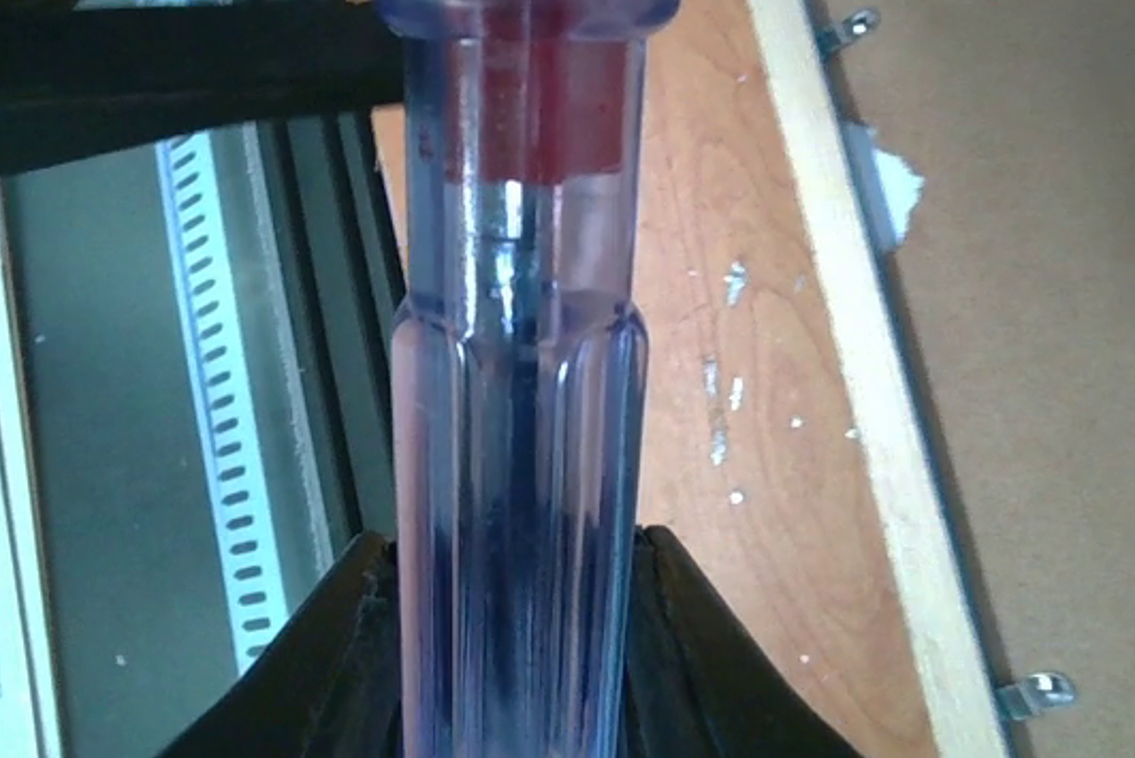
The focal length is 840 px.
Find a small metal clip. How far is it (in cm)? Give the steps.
Pixel: (1046, 690)
Opposite edges: (999, 706), (1071, 684)
Apparent span = sqrt((1071 - 999)**2 + (706 - 684)**2) = 75 px
Real span ~ 1.7 cm
Distance from the camera = focal length * real span / apparent span = 840 * 1.7 / 75 = 19.0 cm
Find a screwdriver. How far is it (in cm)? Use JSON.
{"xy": [525, 24], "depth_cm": 5.9}
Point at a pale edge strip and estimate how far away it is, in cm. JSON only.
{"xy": [948, 652], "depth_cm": 21.1}
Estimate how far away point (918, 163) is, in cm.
22.8
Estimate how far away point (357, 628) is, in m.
0.065
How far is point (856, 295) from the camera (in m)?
0.229
